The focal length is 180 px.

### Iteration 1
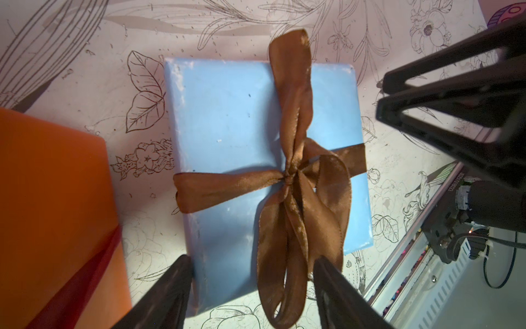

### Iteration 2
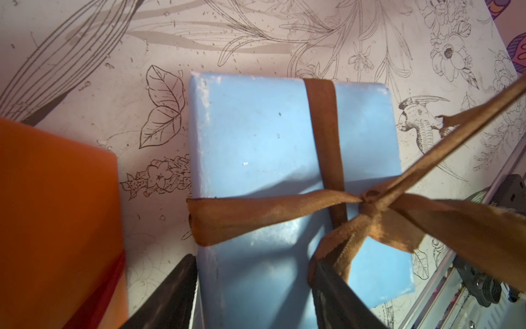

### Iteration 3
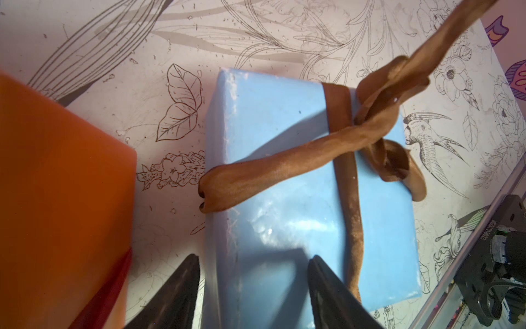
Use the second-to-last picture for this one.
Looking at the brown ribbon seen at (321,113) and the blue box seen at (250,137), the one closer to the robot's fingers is the blue box.
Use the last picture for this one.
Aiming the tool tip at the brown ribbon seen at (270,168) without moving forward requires 0.7 centimeters to the right and 4.6 centimeters up.
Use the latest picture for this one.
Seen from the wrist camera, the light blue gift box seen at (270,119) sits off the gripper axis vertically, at 6.2 centimeters up.
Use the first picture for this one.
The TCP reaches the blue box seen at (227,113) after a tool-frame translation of 1.6 centimeters to the left, 6.3 centimeters up and 4.2 centimeters forward.
